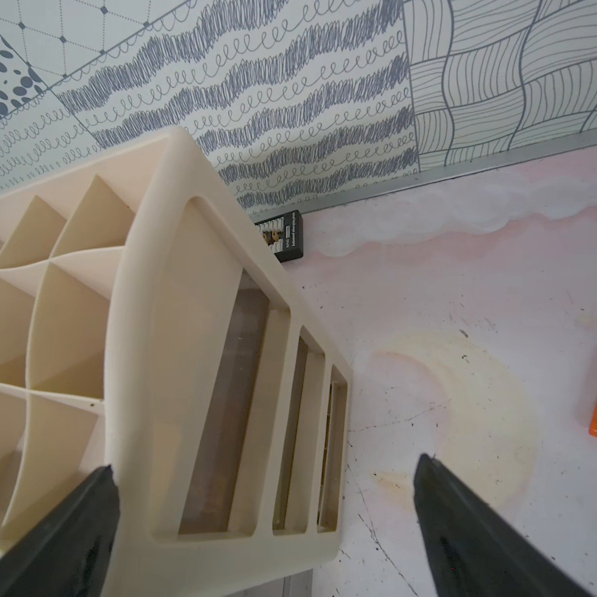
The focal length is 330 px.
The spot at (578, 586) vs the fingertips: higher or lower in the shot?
Lower.
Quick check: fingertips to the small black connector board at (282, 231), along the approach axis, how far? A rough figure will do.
About 0.39 meters.
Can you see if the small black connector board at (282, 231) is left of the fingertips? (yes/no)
No.
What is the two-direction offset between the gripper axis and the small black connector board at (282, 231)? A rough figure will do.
0.02 meters right, 0.05 meters down.
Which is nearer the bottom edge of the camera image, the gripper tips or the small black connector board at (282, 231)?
The gripper tips.
